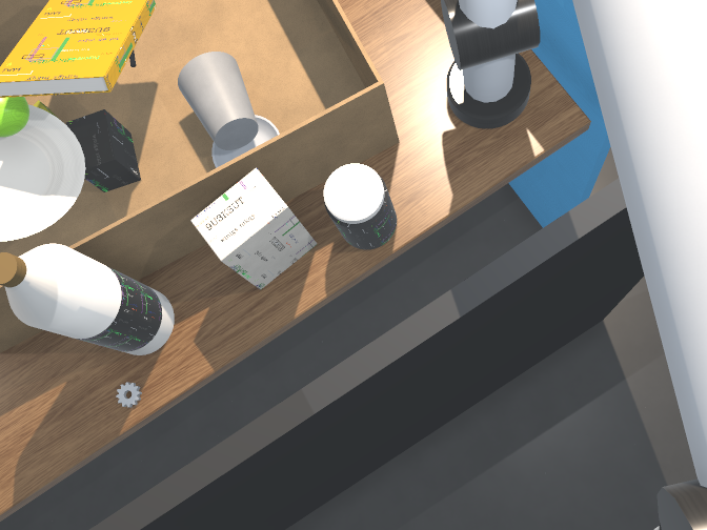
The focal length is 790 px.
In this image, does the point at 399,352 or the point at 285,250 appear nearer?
the point at 399,352

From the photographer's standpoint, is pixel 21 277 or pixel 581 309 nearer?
pixel 21 277

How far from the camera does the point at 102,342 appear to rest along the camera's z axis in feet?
2.905

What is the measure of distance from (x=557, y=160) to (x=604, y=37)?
0.999 metres

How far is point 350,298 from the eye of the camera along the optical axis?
1688 mm

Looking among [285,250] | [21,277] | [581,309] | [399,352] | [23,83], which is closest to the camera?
[399,352]

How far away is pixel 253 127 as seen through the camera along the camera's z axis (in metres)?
0.986

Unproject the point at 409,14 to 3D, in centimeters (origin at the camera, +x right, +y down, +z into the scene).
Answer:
(7.5, -33.6, 105.3)

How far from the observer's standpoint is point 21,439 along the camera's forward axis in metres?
1.002

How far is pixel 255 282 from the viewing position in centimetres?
96.2

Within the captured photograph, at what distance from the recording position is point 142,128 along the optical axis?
1074 millimetres

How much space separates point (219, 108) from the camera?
96.3cm

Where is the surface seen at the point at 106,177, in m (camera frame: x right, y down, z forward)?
(-0.322, -0.115, 1.019)

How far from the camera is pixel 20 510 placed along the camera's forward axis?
66.75 inches

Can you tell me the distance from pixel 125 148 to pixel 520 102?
51.1 cm

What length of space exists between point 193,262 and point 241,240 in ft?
0.650

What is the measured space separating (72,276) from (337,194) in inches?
11.61
